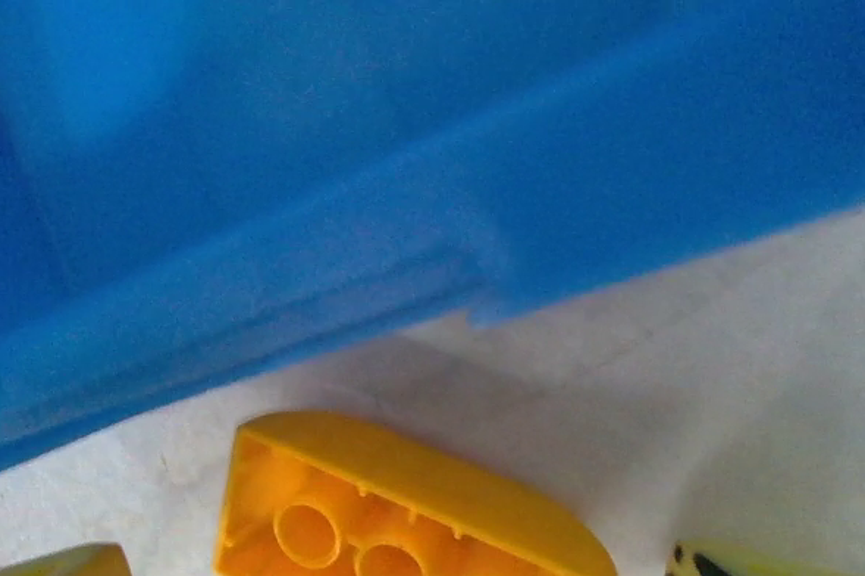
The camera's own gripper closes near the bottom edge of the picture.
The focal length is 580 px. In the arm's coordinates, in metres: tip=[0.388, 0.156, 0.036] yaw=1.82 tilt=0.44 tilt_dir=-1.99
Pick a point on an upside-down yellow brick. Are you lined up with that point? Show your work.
Upside-down yellow brick: at (417, 559)
Going straight down, the gripper lands at: (400, 567)
Offset right in the picture: about 0.004 m
Offset up in the picture: about 0.002 m
Picture right, in the arm's axes = (cos(yaw), sin(yaw)) = (cos(1.82), sin(1.82)) = (-0.247, 0.969)
Picture up, in the arm's axes = (-sin(yaw), cos(yaw)) = (-0.969, -0.247)
Move = offset right * picture right + offset up * picture up = 0.004 * (-0.247, 0.969) + 0.002 * (-0.969, -0.247) = (-0.003, 0.003) m
Goal = tip + move = (0.388, 0.156) + (-0.003, 0.003) = (0.385, 0.159) m
Distance to move = sqrt((-0.003)^2 + 0.003^2) = 0.004 m
Lined up (within 0.02 m)? 0.004 < 0.02, so yes
